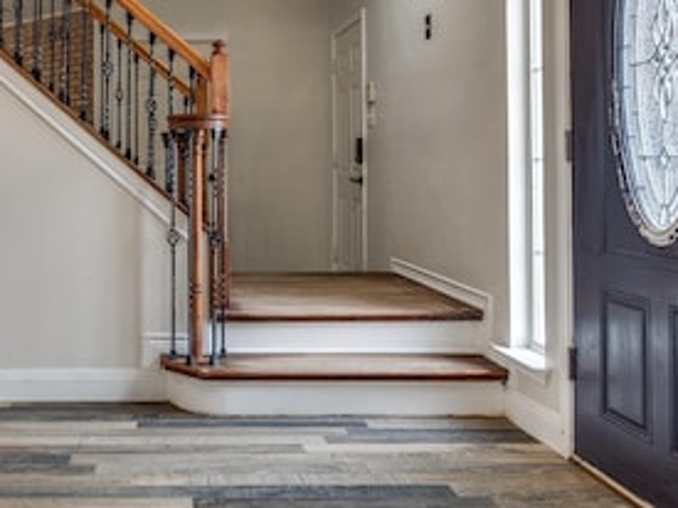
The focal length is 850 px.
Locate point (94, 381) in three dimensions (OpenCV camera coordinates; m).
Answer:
(-1.12, 0.59, 3.85)

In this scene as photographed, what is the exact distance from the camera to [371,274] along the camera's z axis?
18.7 feet

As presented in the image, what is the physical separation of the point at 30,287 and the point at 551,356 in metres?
2.21

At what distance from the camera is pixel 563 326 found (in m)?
3.36

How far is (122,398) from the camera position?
388 centimetres

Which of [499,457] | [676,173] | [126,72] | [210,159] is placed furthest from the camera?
[126,72]

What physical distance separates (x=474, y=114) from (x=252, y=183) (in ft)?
10.7

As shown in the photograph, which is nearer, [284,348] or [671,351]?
[671,351]

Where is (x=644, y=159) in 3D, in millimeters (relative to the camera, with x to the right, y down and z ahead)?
(902, -298, 2800)

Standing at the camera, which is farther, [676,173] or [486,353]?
[486,353]

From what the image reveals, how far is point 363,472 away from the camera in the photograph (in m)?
3.12

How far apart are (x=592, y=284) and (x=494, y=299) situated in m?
0.90

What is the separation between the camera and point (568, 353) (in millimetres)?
3342

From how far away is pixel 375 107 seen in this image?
5.75 meters

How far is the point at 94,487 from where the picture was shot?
2.81 m

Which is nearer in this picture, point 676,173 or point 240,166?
point 676,173

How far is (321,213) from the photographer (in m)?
7.17

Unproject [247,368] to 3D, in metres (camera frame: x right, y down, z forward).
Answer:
(-0.40, 0.49, 3.75)

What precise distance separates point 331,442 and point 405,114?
7.65 ft

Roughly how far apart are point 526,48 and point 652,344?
1.39 meters

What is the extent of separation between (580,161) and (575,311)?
535 millimetres

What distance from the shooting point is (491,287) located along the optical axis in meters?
4.02

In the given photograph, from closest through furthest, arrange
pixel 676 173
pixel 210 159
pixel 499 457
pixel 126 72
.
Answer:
pixel 676 173
pixel 499 457
pixel 210 159
pixel 126 72
